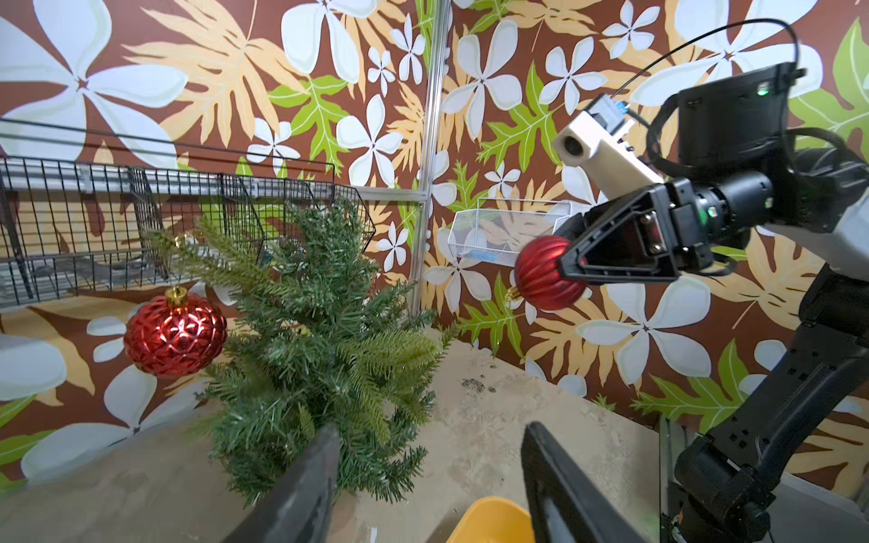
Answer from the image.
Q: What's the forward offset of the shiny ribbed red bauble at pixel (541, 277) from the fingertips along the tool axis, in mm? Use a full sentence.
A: The shiny ribbed red bauble at pixel (541, 277) lies ahead of the gripper tips, along the gripper axis, by 141 mm.
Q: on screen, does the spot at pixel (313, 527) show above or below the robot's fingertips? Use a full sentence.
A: The spot at pixel (313, 527) appears below the robot's fingertips in the image.
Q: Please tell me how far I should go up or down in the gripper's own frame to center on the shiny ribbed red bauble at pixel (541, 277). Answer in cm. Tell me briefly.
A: It's 2.2 cm down in the gripper's frame.
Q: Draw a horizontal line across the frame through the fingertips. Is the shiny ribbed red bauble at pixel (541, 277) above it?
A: Yes.
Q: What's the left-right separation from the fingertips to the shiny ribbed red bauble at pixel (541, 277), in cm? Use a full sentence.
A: Laterally, the shiny ribbed red bauble at pixel (541, 277) lies away from the gripper tips by 8.3 cm right.
